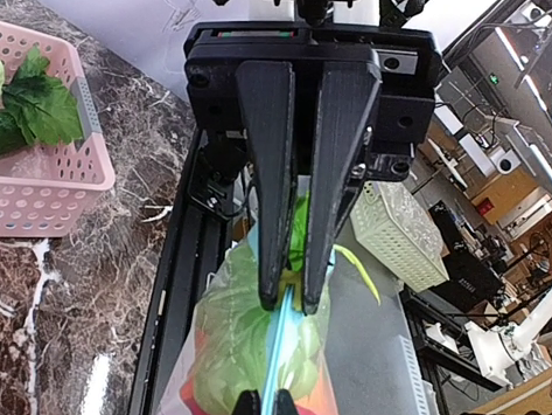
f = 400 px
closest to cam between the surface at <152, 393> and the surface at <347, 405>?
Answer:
the surface at <152, 393>
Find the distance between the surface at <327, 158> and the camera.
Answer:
120 millimetres
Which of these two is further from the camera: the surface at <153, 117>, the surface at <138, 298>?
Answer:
the surface at <153, 117>
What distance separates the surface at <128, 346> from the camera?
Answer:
309 millimetres
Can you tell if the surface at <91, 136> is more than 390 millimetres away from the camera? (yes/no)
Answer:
no
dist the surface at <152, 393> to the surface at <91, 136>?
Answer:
222 millimetres
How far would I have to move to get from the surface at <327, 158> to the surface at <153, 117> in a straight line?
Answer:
490 millimetres
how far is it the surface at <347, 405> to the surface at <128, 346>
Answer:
285 millimetres
